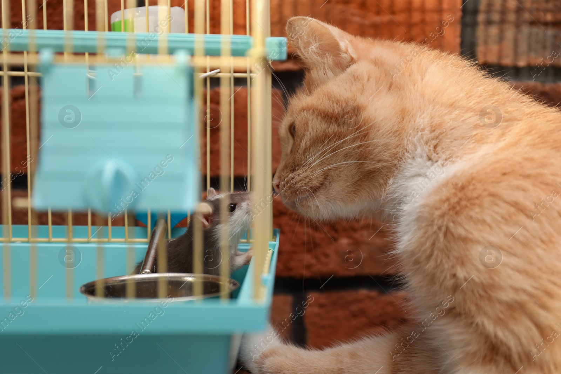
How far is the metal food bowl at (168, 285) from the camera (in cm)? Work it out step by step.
Edges: (80, 287), (238, 286)
Physical span ≈ 9.7 cm
Span in pixels = sqrt((238 - 80)^2 + (287 - 286)^2) = 158 px
Focal length ≈ 1380 px
Distance from the camera = focal length * physical span / span in pixels = 1380 * 9.7 / 158 = 84.7 cm
